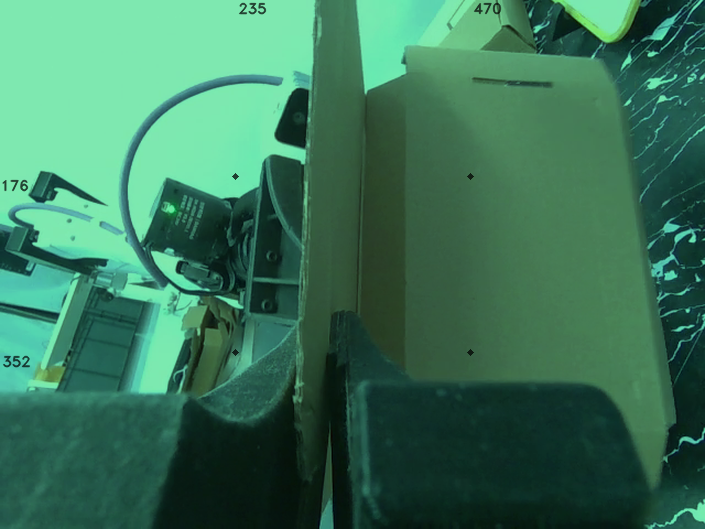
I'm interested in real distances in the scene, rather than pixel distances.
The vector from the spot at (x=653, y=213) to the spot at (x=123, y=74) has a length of 0.768 m.
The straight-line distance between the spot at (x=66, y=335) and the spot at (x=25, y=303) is 1.561 m.
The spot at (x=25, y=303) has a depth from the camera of 2.196 m.
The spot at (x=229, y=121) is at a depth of 0.782 m.
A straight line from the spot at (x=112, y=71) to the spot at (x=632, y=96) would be 0.736 m long.
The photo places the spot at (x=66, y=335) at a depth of 1.007 m.
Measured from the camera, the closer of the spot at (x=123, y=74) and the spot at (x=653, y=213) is the spot at (x=653, y=213).
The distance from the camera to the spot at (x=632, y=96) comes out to 0.345 m.
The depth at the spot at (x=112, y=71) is 0.700 m.
